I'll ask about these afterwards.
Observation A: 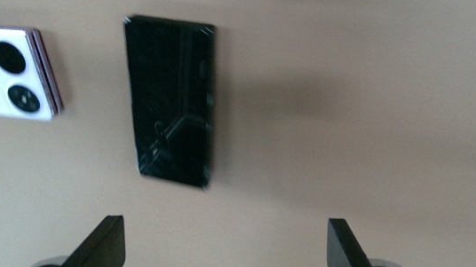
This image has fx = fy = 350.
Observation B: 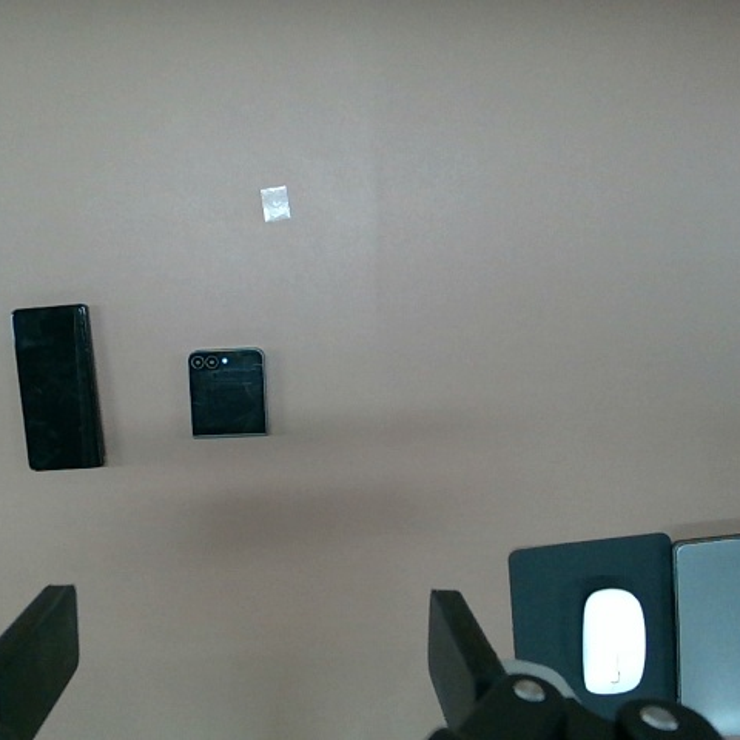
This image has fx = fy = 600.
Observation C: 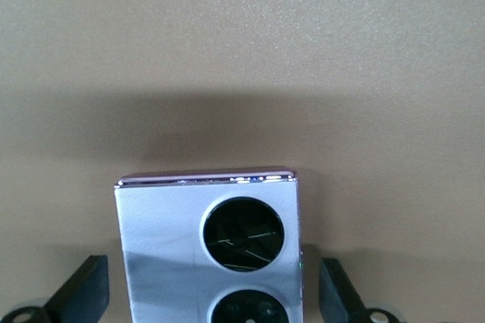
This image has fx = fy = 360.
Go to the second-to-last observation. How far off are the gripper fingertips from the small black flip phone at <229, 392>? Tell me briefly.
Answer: About 41.5 cm.
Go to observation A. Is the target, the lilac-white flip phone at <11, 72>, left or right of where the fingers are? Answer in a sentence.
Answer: I'm going with left.
